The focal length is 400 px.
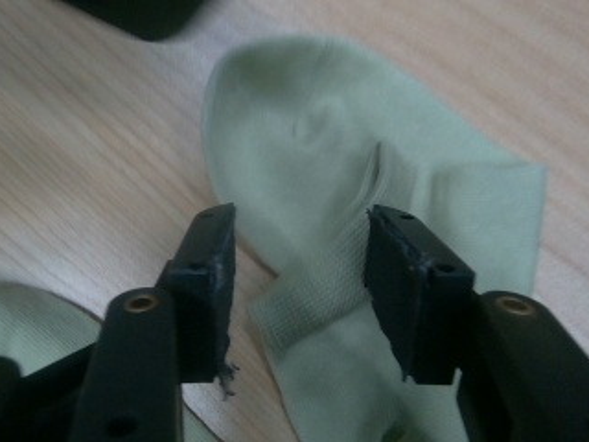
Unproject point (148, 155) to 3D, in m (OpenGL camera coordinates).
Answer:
(-0.049, 0.022, -0.129)

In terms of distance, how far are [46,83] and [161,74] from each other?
40 millimetres

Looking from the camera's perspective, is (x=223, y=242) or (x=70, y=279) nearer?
(x=223, y=242)

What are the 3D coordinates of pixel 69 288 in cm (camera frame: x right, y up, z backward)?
(-6.9, -2.1, -11.6)

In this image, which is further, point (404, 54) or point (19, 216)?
point (404, 54)

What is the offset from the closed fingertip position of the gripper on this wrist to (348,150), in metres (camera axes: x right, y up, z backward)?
(0.016, 0.027, -0.004)

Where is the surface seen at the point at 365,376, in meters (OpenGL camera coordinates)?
(0.016, -0.037, -0.096)

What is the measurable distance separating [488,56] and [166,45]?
0.116 m

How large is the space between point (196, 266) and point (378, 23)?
0.122m

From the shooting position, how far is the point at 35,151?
127 mm

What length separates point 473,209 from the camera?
10.6 cm

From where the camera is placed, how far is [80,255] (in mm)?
119

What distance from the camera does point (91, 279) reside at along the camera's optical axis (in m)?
0.118

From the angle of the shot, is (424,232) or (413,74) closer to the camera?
(424,232)

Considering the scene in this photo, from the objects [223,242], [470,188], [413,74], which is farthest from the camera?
[413,74]

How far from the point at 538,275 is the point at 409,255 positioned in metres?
0.069

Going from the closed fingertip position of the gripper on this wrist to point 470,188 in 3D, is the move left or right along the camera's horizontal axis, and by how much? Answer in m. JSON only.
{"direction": "right", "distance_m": 0.046}

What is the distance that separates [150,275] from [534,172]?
4.79 inches

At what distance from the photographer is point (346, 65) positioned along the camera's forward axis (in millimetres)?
127

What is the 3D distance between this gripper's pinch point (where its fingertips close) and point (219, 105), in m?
0.047

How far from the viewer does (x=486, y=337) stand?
0.064 metres

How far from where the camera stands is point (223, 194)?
0.110m

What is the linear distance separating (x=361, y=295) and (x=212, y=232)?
4.0cm

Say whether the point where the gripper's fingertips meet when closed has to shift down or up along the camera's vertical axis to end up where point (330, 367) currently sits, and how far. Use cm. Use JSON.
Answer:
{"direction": "down", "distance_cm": 2.8}

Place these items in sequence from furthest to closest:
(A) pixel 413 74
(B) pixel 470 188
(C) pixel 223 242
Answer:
(A) pixel 413 74, (B) pixel 470 188, (C) pixel 223 242

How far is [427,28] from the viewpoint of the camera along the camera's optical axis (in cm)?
15.0

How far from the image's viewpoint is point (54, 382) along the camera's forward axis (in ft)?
0.195
